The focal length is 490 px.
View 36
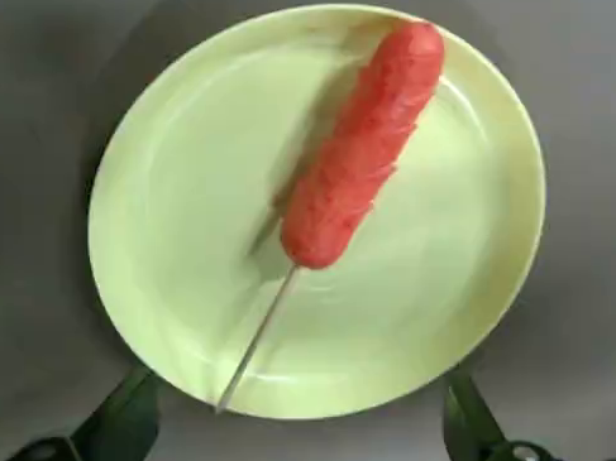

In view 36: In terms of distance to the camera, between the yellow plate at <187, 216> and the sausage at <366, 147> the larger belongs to the yellow plate.
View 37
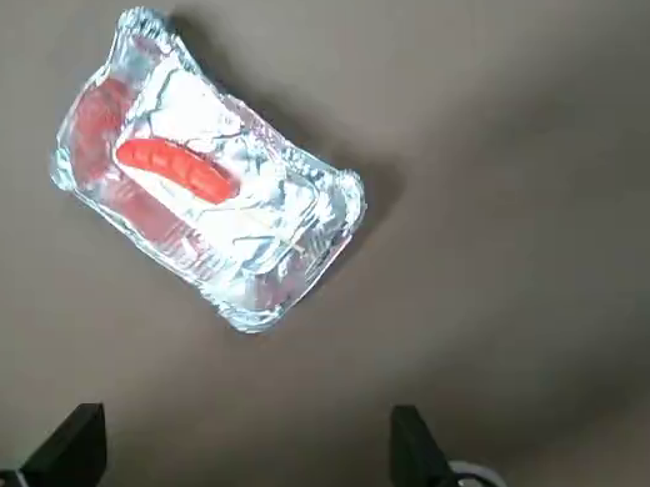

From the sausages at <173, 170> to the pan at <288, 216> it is 0.10 m.
